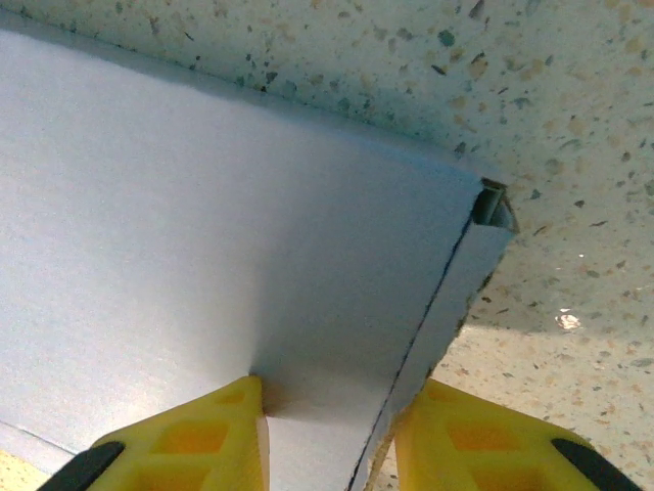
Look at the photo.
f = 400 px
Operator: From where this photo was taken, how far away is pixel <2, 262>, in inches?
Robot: It's about 4.1 inches away.
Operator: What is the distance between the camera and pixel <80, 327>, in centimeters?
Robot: I'd say 10.5 centimeters.
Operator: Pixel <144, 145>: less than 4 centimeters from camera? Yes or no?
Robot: No.
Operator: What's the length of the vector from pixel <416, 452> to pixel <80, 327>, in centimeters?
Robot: Around 9.0 centimeters.
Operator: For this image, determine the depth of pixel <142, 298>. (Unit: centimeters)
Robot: It's 9.3 centimeters away.
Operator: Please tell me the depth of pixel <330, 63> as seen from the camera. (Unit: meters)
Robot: Roughly 0.086 meters.
